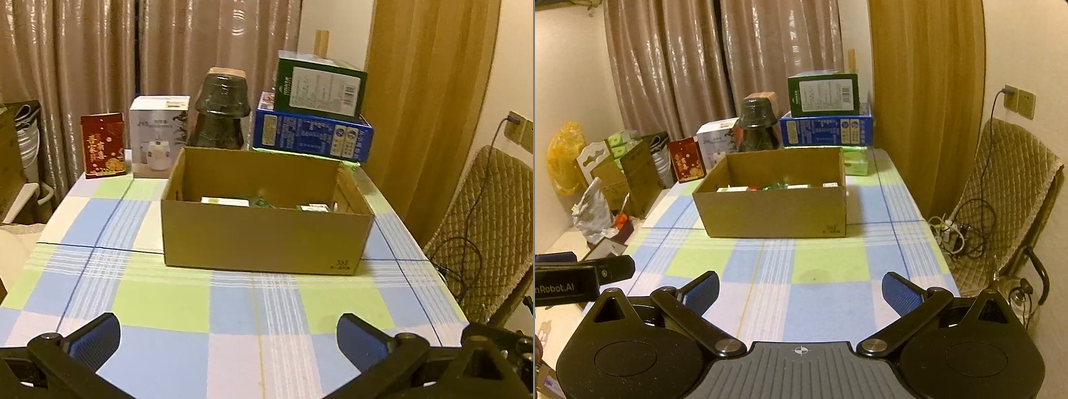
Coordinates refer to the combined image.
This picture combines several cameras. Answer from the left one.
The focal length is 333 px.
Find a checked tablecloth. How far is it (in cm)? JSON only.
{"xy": [165, 303], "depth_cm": 49.1}
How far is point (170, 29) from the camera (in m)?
1.439
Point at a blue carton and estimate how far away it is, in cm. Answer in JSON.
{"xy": [314, 134], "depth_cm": 72.5}
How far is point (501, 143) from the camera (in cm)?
78.6
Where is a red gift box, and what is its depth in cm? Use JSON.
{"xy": [102, 145], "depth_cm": 73.6}
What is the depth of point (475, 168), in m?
0.874
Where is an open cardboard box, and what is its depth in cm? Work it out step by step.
Pixel: (262, 238)
Endpoints: (160, 205), (373, 218)
Size in the image = √((373 − 160)² + (218 − 205)²) = 213 px
True size ≈ 33.4 cm
Depth = focal length × true size ÷ size in the image = 333 × 33.4 ÷ 213 = 52.2 cm
